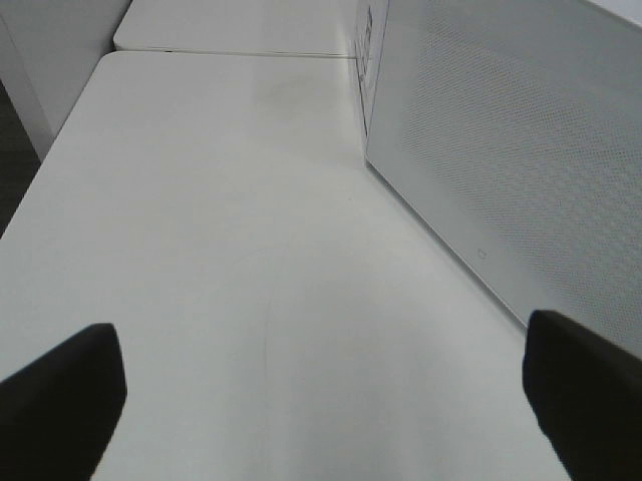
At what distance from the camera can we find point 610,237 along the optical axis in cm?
31.1

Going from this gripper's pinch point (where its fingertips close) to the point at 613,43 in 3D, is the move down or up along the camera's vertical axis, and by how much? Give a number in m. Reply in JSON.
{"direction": "up", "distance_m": 0.127}

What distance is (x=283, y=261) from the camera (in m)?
0.460

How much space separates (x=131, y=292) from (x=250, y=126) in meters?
0.253

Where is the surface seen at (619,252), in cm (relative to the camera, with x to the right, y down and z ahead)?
(18.6, 2.1, 30.9)

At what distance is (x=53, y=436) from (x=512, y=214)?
353 millimetres

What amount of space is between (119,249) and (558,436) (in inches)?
16.86

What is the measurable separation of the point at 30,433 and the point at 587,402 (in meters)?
0.101

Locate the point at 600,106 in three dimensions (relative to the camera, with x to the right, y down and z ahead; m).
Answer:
(0.163, -0.065, 0.289)

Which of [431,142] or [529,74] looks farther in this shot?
[431,142]

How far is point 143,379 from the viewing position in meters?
0.378

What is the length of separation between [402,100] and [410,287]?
0.560 feet

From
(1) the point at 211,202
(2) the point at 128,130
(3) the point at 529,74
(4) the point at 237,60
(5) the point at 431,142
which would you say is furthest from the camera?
(4) the point at 237,60

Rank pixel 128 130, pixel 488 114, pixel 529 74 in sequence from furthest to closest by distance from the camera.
pixel 128 130 > pixel 488 114 > pixel 529 74

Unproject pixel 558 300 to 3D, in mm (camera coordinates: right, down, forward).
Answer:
(176, 60, 368)

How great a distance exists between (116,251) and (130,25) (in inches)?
17.50

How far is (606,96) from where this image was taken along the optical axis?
284mm

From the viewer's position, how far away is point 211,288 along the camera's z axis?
437 millimetres

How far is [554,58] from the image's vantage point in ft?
1.004

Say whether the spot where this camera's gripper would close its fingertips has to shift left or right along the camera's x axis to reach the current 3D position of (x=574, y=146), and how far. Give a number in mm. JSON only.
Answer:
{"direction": "right", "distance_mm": 161}

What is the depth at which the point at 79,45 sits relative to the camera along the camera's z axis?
62.8 centimetres

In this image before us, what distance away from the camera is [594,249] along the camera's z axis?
0.325 m

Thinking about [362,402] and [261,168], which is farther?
[261,168]

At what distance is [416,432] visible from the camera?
1.176 ft

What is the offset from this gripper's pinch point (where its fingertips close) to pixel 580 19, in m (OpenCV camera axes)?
(0.148, -0.145, 0.163)

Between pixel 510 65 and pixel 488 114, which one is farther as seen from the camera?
pixel 488 114

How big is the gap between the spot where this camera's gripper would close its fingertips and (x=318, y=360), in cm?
28.5
